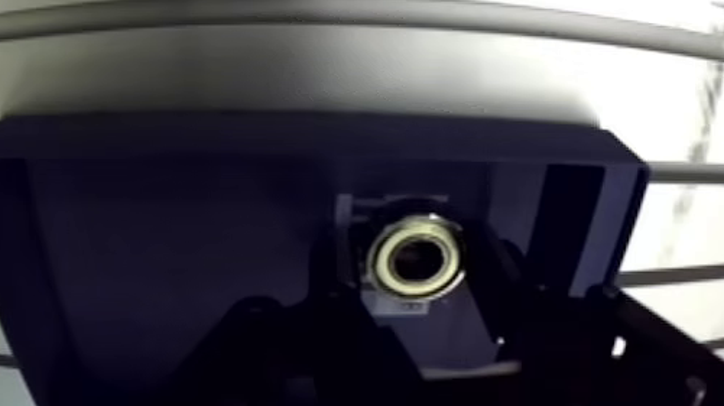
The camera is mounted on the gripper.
does pixel <571, 70> exceed 0.41 m in distance from the camera
A: No
B: Yes
Answer: A
Is pixel <151, 181> nearer than 0.4 m to the camera or not?
A: No
B: Yes
Answer: B
How far from the camera would you say pixel <568, 52> is?
A: 0.163 m
B: 0.113 m
Answer: A
In this image, is pixel <22, 330> over 0.08 m away from the camera?
A: Yes
B: No
Answer: A
Depth to pixel <597, 140>, please.
A: 0.258 m
B: 0.162 m
C: 0.102 m
D: 0.411 m
Answer: B
How far away from the viewer does pixel <10, 123> sit?
A: 0.263 m
B: 0.148 m
Answer: B
Camera distance of pixel <88, 65>?
A: 0.637 m
B: 0.151 m
C: 1.311 m
D: 0.310 m
Answer: B
